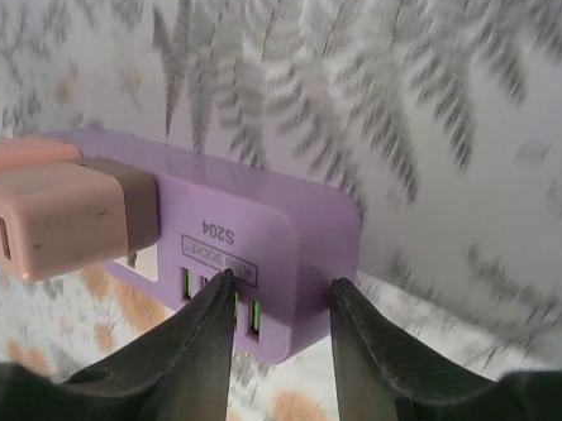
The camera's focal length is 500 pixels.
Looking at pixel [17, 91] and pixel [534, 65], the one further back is pixel [17, 91].
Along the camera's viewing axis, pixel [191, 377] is 0.084 meters out.
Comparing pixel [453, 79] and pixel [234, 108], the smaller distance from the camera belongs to pixel [453, 79].
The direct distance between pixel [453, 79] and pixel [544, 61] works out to 0.021 meters.
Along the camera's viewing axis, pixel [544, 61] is 0.112 meters out.
